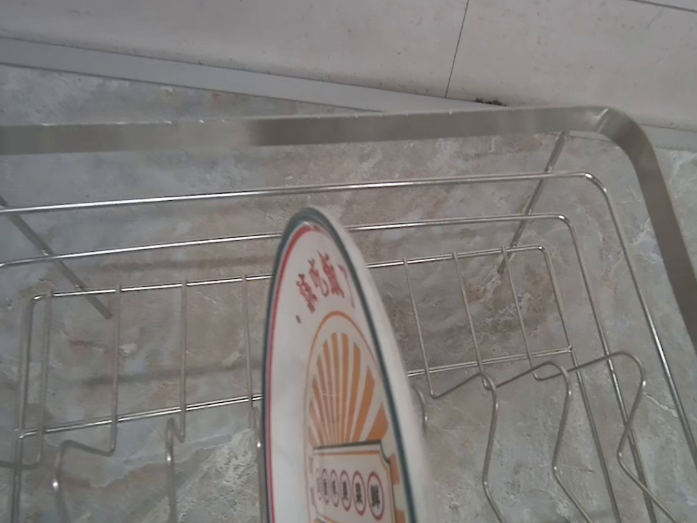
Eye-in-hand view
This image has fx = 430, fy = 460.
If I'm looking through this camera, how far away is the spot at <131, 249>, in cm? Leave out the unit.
28.3

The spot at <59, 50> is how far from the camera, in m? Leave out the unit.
0.353

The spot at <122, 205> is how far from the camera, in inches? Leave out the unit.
11.5

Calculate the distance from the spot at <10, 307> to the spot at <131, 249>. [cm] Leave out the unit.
6.5

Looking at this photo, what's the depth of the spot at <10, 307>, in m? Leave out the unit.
0.270

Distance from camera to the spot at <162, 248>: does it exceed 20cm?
Yes

